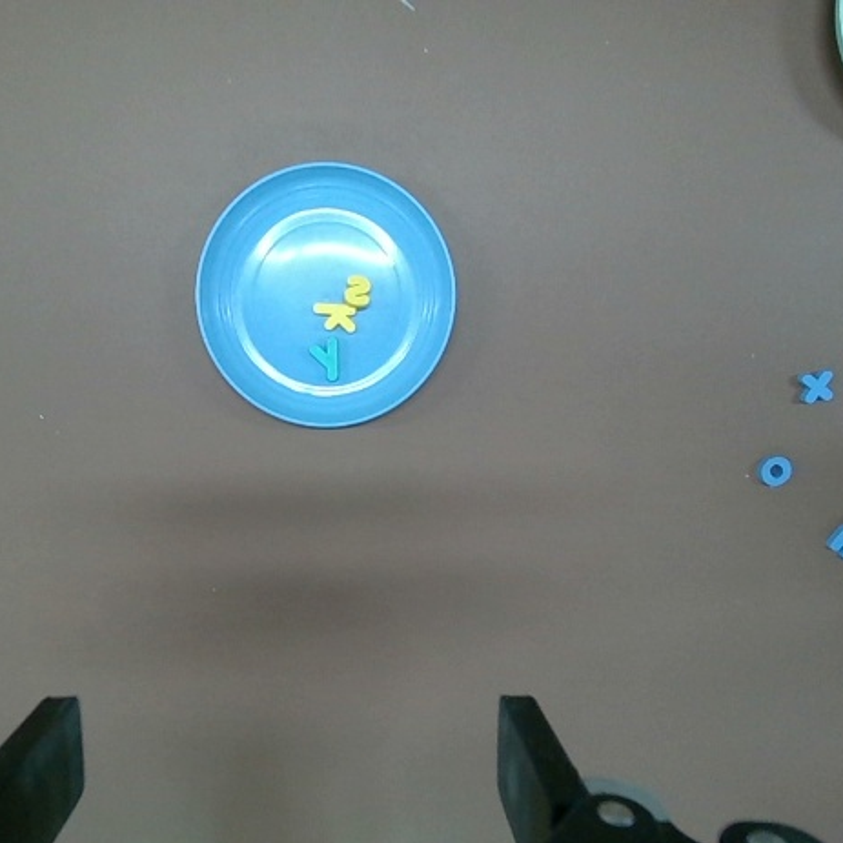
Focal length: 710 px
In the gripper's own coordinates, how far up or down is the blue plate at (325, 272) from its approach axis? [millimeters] It's 162 millimeters up in the gripper's frame.
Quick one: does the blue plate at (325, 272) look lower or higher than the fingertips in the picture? The blue plate at (325, 272) is higher in the picture.
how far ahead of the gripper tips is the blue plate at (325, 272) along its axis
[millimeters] Estimated 401 millimeters.
